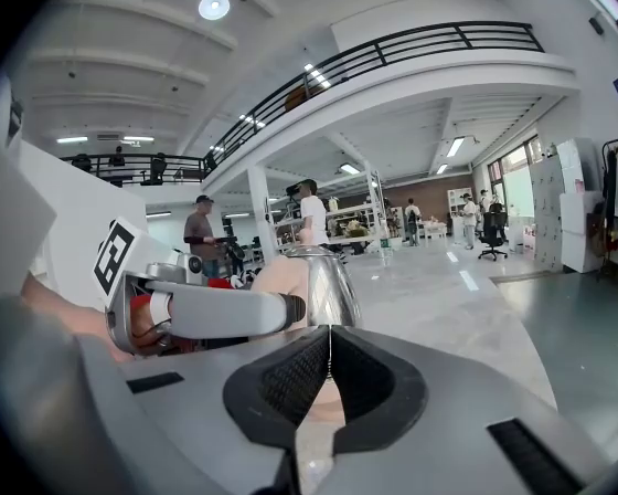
Query: Please estimate how far pixel (364, 273) lies from pixel (268, 123).
[a] 348cm
[b] 100cm
[c] 186cm
[d] 651cm
Result: a
Query: How far is the kettle at pixel (325, 281) located from pixel (347, 202)?
[a] 181cm
[b] 299cm
[c] 493cm
[d] 110cm
Result: c
Query: What's the depth to the kettle at pixel (325, 281)?
[a] 40cm
[b] 20cm
[c] 80cm
Result: b
Query: is pixel (268, 123) further away than 150cm from cam
[a] No
[b] Yes
Result: b
Query: Would pixel (315, 250) be more than 30cm from the camera in this shot?
[a] Yes
[b] No
Result: b
Query: dist pixel (258, 106) to pixel (448, 212)?
[a] 934cm
[b] 1507cm
[c] 579cm
[d] 359cm
Result: c
Query: Distance from camera: which is greater, pixel (269, 241) or pixel (347, 202)?
[a] pixel (269, 241)
[b] pixel (347, 202)
Result: b
